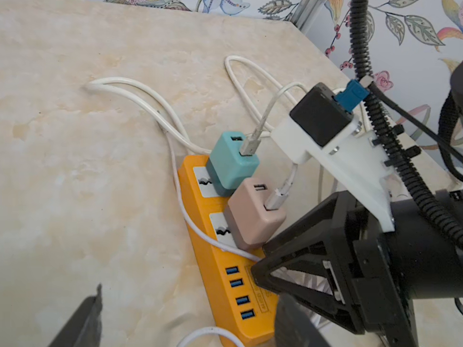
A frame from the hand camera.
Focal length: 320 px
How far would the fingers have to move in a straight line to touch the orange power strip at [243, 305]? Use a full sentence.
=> The separation between the fingertips and the orange power strip at [243, 305] measures 0.158 m.
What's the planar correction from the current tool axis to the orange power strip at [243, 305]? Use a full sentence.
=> The in-plane displacement from the gripper axis to the orange power strip at [243, 305] amounts to 0.039 m to the right and 0.122 m down.
